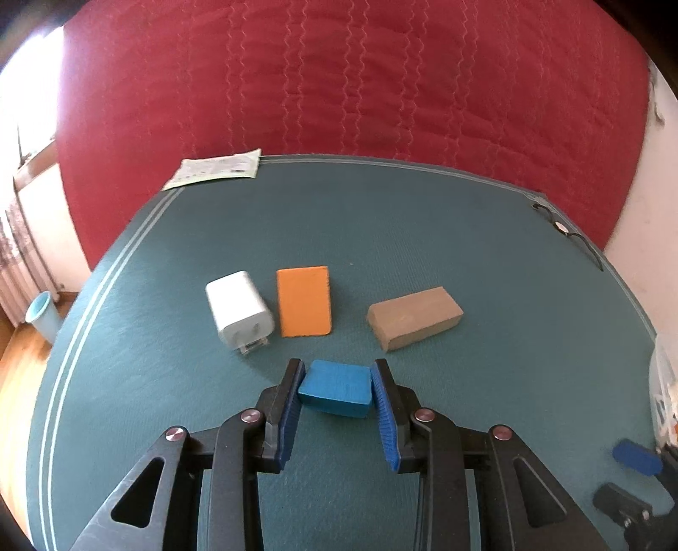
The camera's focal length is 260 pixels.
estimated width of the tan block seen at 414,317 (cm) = 3
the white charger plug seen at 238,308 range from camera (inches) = 5
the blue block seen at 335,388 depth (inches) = 4
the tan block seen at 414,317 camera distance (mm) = 154
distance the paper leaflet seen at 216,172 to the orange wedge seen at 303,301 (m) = 0.29
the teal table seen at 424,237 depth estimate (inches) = 9
